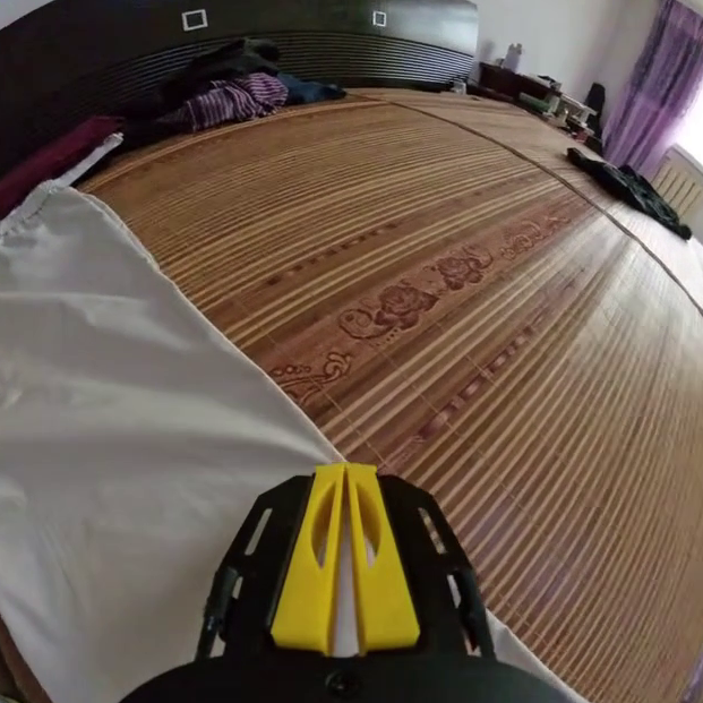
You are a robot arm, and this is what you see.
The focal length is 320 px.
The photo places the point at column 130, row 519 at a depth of 19 centimeters.
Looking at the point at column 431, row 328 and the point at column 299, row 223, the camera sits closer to the point at column 431, row 328.
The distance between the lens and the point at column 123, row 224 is 44 centimeters.
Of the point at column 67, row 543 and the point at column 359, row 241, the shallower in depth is the point at column 67, row 543.
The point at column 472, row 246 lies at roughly 45 centimeters from the camera.
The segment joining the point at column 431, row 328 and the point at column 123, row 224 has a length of 50 centimeters.
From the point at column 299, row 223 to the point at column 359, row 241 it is 9 centimeters.
